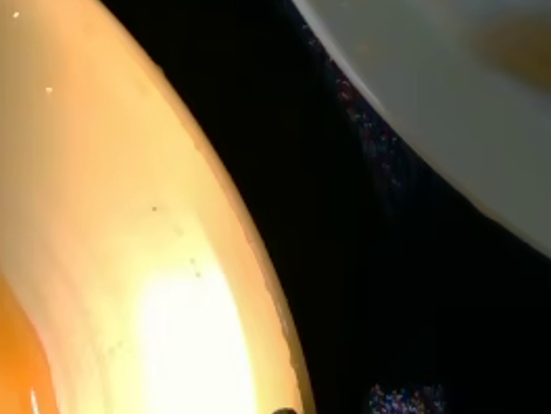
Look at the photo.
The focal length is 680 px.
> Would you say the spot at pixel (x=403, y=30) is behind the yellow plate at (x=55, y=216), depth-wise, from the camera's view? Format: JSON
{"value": false}
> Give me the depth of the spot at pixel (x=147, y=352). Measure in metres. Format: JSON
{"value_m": 0.105}
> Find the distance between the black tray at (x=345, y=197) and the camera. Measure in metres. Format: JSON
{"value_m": 0.093}
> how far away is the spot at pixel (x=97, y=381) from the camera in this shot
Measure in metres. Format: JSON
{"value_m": 0.116}
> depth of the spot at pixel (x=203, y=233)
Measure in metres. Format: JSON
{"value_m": 0.095}
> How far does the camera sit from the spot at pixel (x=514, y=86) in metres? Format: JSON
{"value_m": 0.082}
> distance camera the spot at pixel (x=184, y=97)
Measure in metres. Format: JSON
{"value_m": 0.095}
